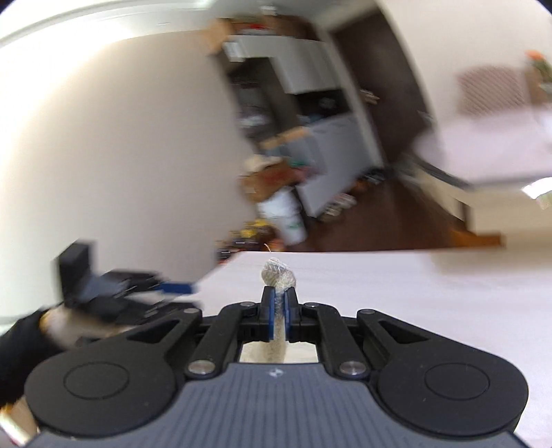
Seen from the camera, of the spot at (132, 192) and the spot at (267, 241) the further one is the spot at (267, 241).
Seen from the camera, of the spot at (174, 230) and the spot at (74, 199) the further one is the spot at (174, 230).
Seen from the camera, of the spot at (67, 134) and the spot at (255, 281) the further one is the spot at (67, 134).
The real-world distance between the spot at (255, 281) and the spot at (74, 199) is approximately 1.61 meters.
Taking depth into account, the spot at (360, 237) and the spot at (267, 241) are 0.73 meters apart.
The z-distance from the camera to the spot at (360, 237) is 1.87 meters.
